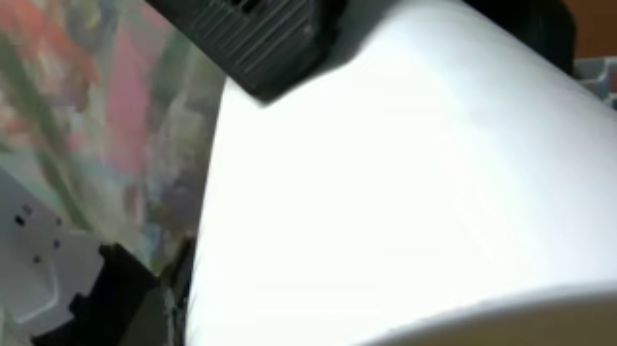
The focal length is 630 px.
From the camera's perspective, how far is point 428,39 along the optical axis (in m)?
0.096

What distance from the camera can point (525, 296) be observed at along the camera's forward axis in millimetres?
58

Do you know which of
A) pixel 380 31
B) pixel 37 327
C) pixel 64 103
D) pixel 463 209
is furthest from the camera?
pixel 64 103

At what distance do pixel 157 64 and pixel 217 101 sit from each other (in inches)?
4.52

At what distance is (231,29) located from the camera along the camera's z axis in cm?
10.8

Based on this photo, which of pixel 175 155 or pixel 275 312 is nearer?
pixel 275 312

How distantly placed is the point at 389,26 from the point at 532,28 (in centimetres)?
7.2

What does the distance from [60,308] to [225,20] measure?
1.114ft

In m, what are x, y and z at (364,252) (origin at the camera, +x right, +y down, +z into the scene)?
(0.005, 0.008, 0.067)

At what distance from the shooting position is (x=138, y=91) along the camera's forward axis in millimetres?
1028

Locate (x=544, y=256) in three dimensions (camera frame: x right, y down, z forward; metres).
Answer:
(0.020, 0.007, 0.061)

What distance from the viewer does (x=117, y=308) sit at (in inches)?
16.96

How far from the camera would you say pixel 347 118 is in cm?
8.6

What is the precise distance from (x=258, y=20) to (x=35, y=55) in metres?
1.043

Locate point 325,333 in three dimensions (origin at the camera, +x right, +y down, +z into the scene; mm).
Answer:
(1, 15, 62)

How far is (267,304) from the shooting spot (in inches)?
2.72

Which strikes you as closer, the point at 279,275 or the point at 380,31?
the point at 279,275

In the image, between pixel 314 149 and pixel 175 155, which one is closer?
pixel 314 149

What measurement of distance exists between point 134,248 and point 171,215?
0.464ft

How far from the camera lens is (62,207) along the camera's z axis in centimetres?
124.5

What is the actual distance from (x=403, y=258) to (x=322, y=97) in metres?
0.034

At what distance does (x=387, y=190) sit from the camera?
0.073m

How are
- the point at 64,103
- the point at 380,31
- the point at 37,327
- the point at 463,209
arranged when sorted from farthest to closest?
the point at 64,103 > the point at 37,327 > the point at 380,31 > the point at 463,209
